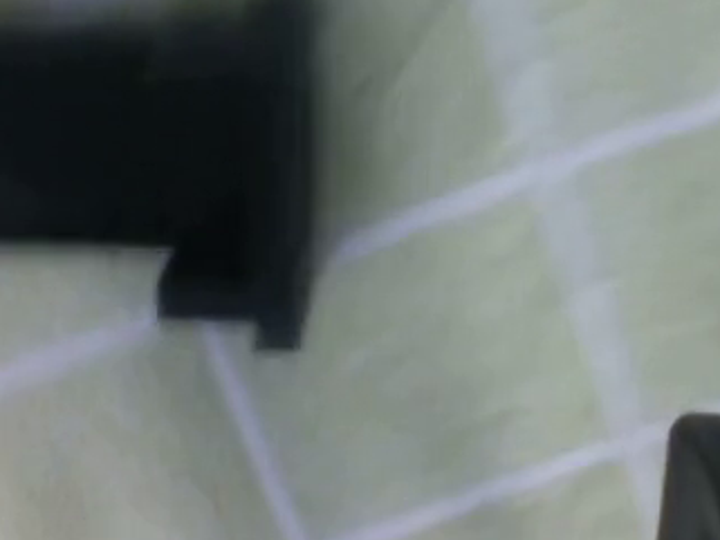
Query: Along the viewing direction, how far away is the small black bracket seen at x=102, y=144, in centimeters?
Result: The distance between the lens and the small black bracket seen at x=102, y=144 is 17.6 cm.
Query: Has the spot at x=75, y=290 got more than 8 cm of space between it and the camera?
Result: Yes.
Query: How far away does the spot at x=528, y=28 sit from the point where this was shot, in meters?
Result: Looking through the camera, the spot at x=528, y=28 is about 0.177 m away.
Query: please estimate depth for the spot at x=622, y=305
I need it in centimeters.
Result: Measured from the camera, the spot at x=622, y=305 is 18.9 cm away.
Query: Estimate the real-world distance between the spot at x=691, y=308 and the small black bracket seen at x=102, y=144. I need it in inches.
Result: The spot at x=691, y=308 and the small black bracket seen at x=102, y=144 sit about 3.3 in from each other.
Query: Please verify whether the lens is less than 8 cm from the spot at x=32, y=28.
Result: No.
